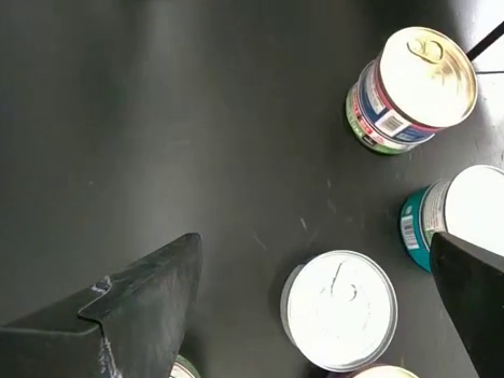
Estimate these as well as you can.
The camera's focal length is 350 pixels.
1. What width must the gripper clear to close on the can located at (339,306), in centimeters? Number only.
8.8
